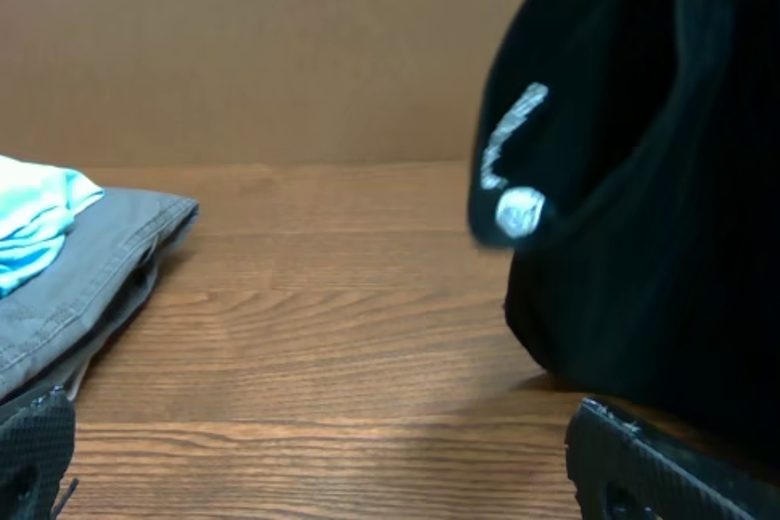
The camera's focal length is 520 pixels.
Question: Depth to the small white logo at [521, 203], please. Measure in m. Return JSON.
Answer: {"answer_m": 0.165}

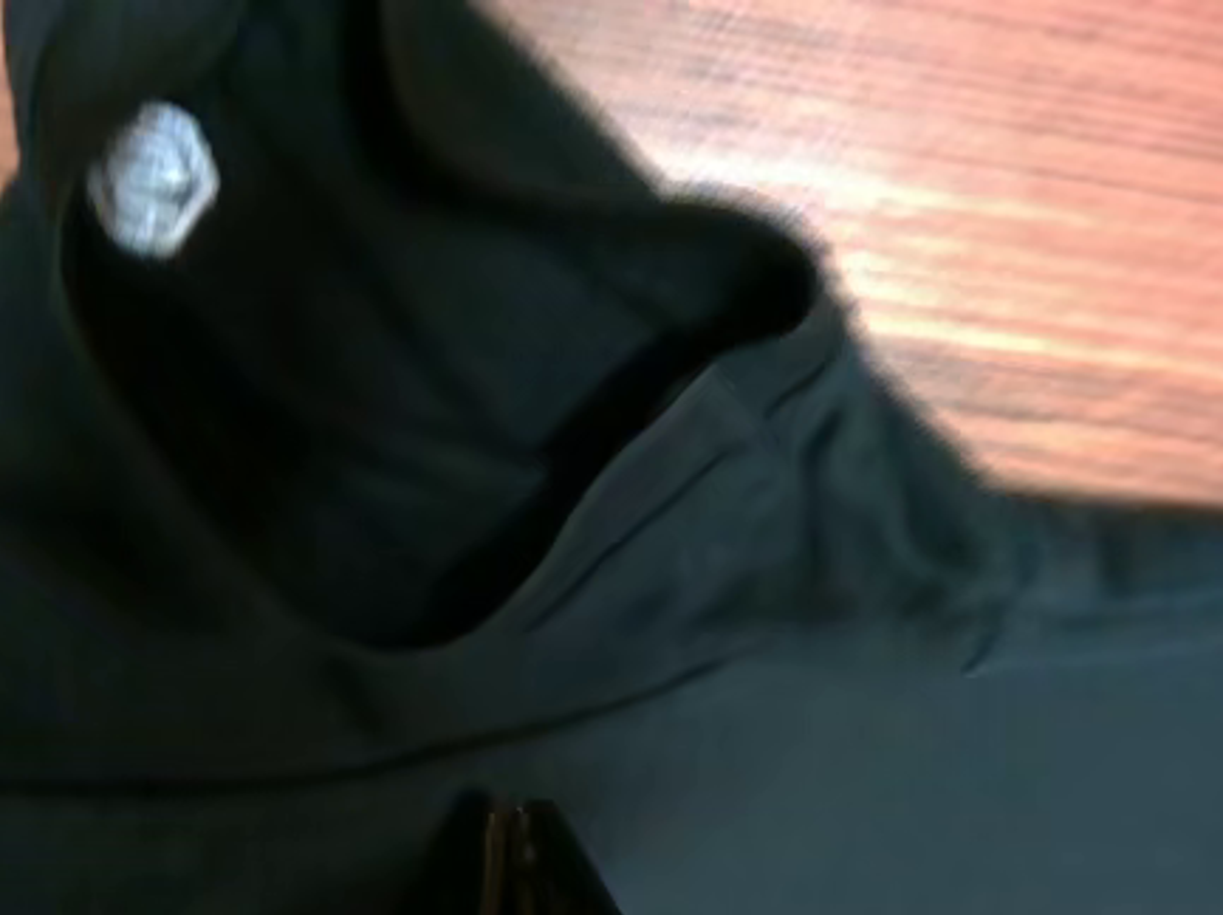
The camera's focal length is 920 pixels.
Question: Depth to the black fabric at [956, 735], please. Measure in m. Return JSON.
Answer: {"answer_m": 0.157}

